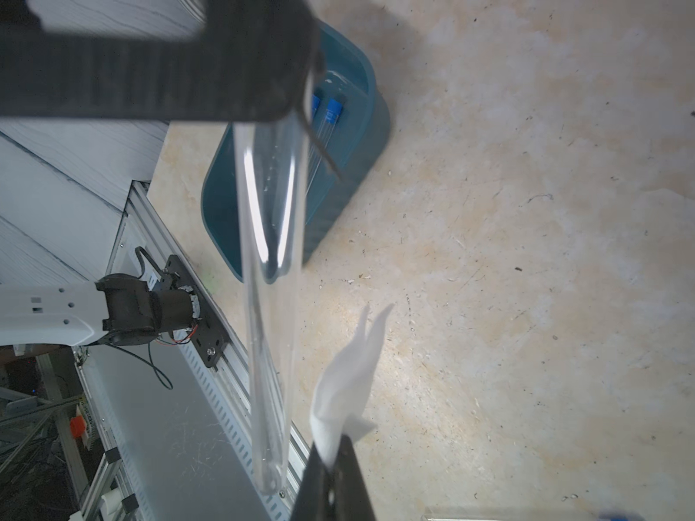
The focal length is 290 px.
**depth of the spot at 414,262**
From the lens, the spot at 414,262 is about 29.3 centimetres away.

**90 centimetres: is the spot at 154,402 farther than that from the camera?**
No

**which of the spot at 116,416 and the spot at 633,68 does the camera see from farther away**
Between the spot at 116,416 and the spot at 633,68, the one lying at greater depth is the spot at 116,416.

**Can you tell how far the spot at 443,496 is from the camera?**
From where the picture was taken, the spot at 443,496 is about 27.4 centimetres away.

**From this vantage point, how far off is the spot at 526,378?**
The spot at 526,378 has a depth from the camera of 24.4 centimetres.

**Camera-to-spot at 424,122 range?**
The camera sees the spot at 424,122 at a depth of 29.1 centimetres.

